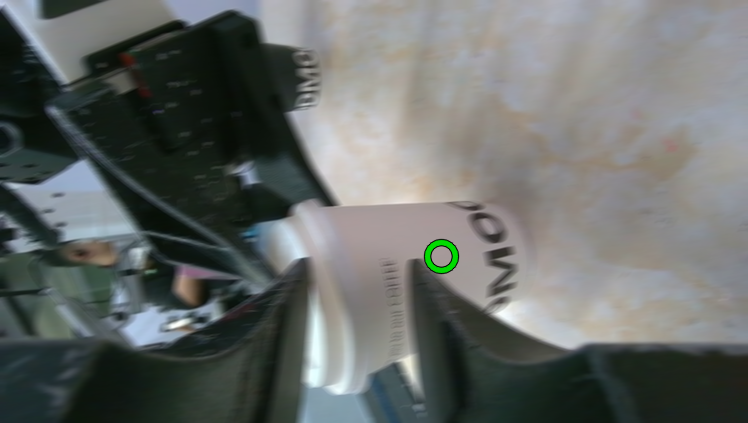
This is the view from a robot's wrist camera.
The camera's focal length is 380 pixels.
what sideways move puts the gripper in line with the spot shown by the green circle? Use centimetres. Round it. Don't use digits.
Three centimetres right
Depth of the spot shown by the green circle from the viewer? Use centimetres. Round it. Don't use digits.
Seventeen centimetres
